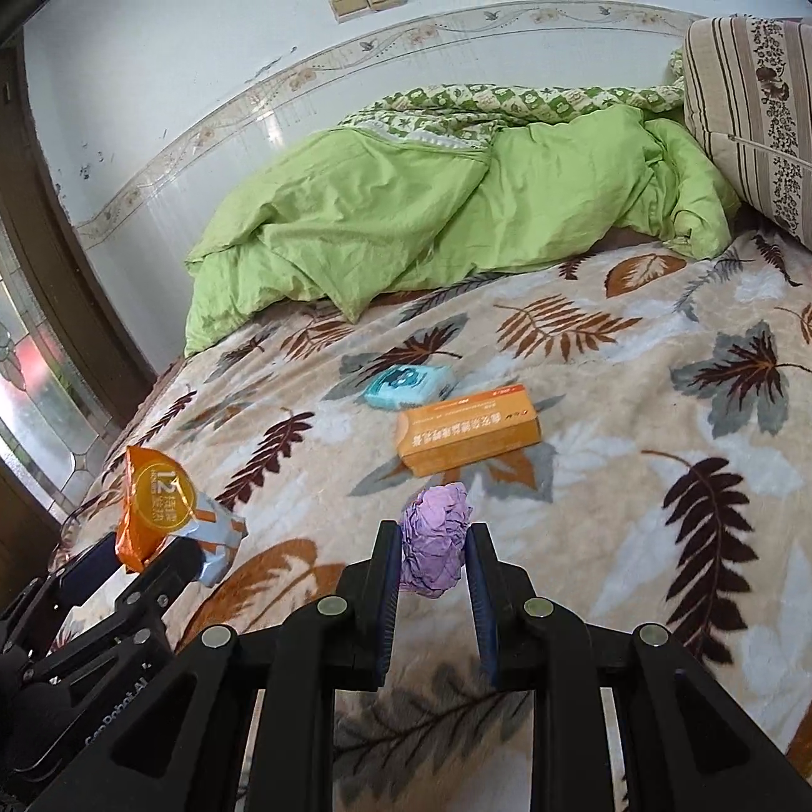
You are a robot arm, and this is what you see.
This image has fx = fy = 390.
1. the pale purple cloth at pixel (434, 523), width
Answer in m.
0.019 m.
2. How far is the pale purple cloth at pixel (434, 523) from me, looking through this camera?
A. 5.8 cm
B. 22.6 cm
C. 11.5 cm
C
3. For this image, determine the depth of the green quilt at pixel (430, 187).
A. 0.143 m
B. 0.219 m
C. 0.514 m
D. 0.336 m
C
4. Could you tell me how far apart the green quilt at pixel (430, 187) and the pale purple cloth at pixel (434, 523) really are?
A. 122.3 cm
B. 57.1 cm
B
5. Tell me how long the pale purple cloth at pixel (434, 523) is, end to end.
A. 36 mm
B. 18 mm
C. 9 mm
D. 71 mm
A
